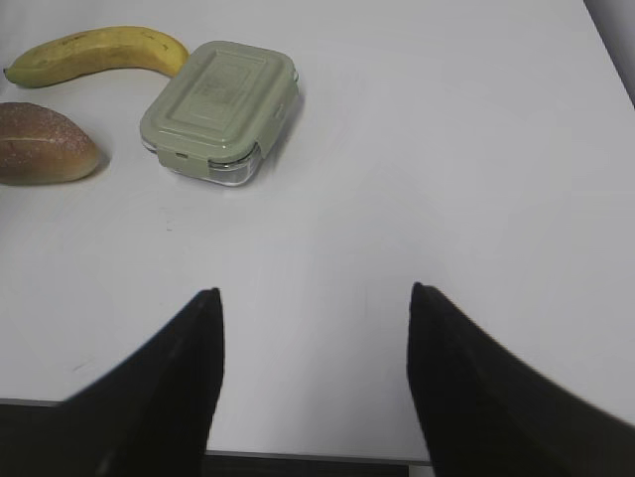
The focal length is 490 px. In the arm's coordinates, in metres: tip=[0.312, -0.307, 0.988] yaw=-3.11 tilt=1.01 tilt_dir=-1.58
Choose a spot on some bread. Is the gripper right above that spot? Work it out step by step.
Bread: at (45, 143)
Going straight down, the gripper lands at: (284, 455)
Offset right in the picture: about -0.199 m
Offset up in the picture: about 0.229 m
Picture right, in the arm's axes = (cos(yaw), sin(yaw)) = (cos(-3.11), sin(-3.11)) = (-1.000, -0.032)
Picture up, in the arm's axes = (-sin(yaw), cos(yaw)) = (0.032, -1.000)
Move = offset right * picture right + offset up * picture up = -0.199 * (-1.000, -0.032) + 0.229 * (0.032, -1.000) = (0.206, -0.223) m
New position = tip + move = (0.312, -0.307) + (0.206, -0.223) = (0.518, -0.530) m
Distance to move = sqrt(0.206^2 + (-0.223)^2) = 0.304 m
Lined up (within 0.02 m)? 0.304 >= 0.02, so no
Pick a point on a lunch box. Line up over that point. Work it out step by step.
Lunch box: at (220, 110)
Going straight down, the gripper lands at: (284, 455)
Offset right in the picture: about -0.059 m
Offset up in the picture: about 0.253 m
Picture right, in the arm's axes = (cos(yaw), sin(yaw)) = (cos(-3.11), sin(-3.11)) = (-1.000, -0.032)
Picture up, in the arm's axes = (-sin(yaw), cos(yaw)) = (0.032, -1.000)
Move = offset right * picture right + offset up * picture up = -0.059 * (-1.000, -0.032) + 0.253 * (0.032, -1.000) = (0.067, -0.251) m
New position = tip + move = (0.312, -0.307) + (0.067, -0.251) = (0.379, -0.558) m
Distance to move = sqrt(0.067^2 + (-0.251)^2) = 0.260 m
Lined up before the move (within 0.02 m)? 0.260 >= 0.02, so no
